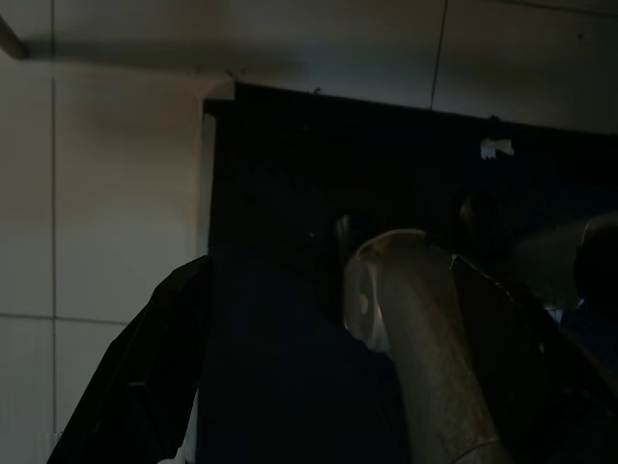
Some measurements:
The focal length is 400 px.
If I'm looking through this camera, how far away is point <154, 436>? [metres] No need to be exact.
about 0.07 m
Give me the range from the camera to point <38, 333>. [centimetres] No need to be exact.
about 62 cm
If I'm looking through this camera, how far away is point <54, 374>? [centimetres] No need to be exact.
about 63 cm
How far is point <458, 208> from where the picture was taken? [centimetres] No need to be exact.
about 65 cm
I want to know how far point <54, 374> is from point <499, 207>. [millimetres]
about 787 mm
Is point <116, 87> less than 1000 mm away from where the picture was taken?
yes
